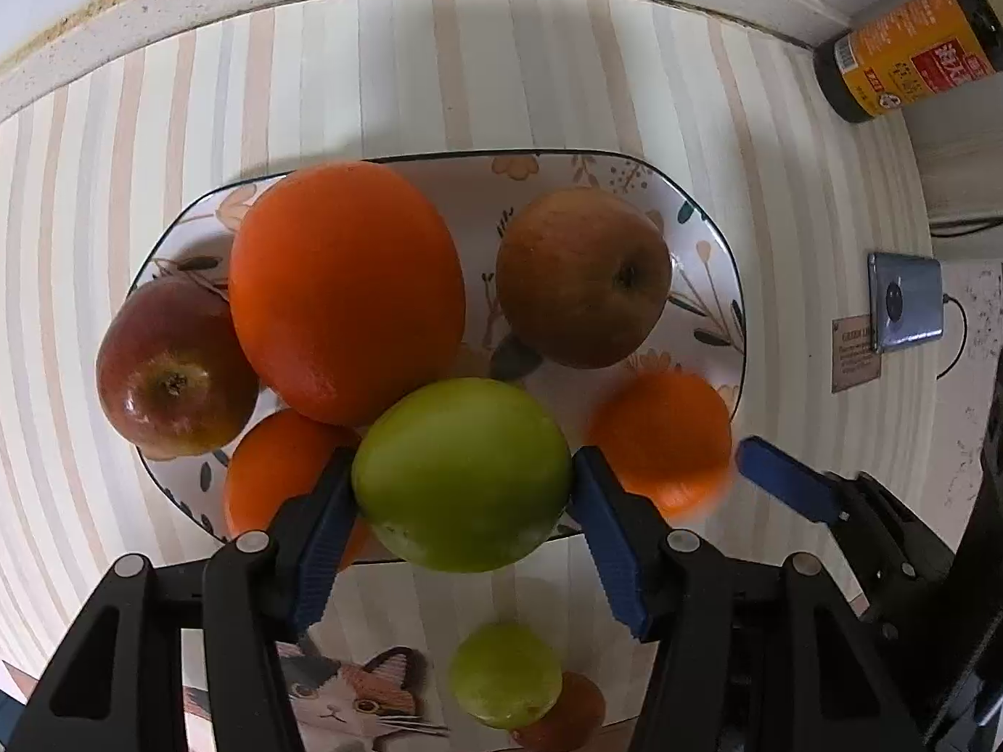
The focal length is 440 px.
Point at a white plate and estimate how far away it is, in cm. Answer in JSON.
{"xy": [701, 222], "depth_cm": 17.0}
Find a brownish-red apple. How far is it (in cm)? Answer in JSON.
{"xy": [581, 276], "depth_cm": 12.5}
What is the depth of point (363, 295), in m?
0.111
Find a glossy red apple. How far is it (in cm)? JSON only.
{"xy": [175, 371], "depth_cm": 11.7}
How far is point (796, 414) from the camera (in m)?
0.214
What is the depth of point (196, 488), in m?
0.160
